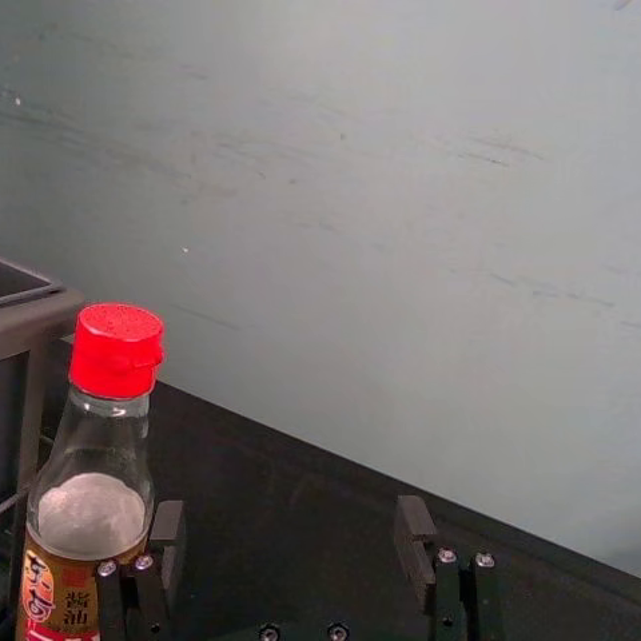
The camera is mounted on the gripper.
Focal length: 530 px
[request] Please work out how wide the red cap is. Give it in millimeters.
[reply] 29 millimetres
